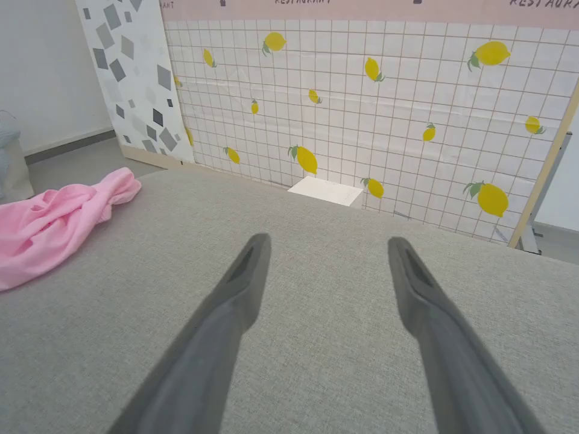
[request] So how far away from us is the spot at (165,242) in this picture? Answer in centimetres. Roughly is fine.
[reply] It's 37 centimetres away.
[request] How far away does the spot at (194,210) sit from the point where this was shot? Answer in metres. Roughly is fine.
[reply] Its depth is about 0.43 metres.
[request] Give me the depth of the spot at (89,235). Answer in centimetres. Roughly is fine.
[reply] The camera is 40 centimetres from the spot at (89,235).
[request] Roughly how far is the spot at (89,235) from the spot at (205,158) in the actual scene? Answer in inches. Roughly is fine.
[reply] approx 35 inches
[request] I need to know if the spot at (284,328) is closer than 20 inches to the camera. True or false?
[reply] True
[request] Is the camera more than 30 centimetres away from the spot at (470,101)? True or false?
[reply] True
